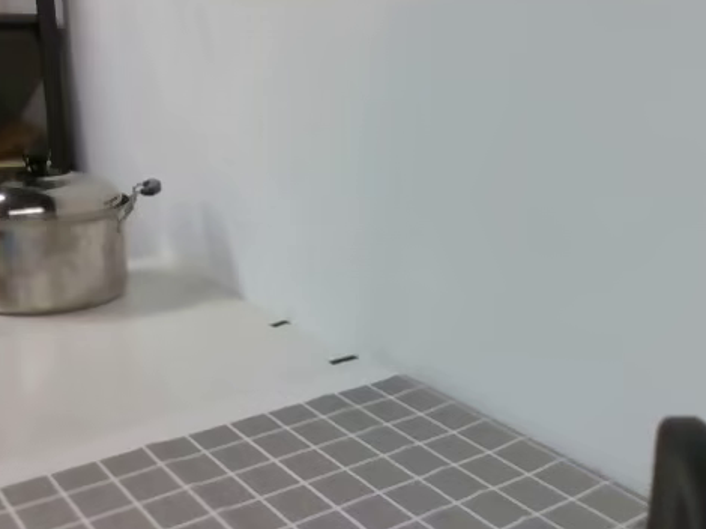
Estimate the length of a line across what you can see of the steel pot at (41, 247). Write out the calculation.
True span ≈ 18.0 cm
Edges: (58, 174), (67, 310)
Span in pixels = √((67 - 58)² + (310 - 174)²) = 136 px
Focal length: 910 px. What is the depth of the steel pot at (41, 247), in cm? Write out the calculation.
Distance = focal length × true span / span in pixels = 910 × 18.0 / 136 = 120.4 cm
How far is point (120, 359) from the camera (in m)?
0.997
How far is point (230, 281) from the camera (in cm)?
125.8
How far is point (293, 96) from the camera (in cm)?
104.6
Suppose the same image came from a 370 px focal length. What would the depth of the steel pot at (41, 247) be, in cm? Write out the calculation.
Distance = focal length × true span / span in pixels = 370 × 18.0 / 136 = 49.0 cm
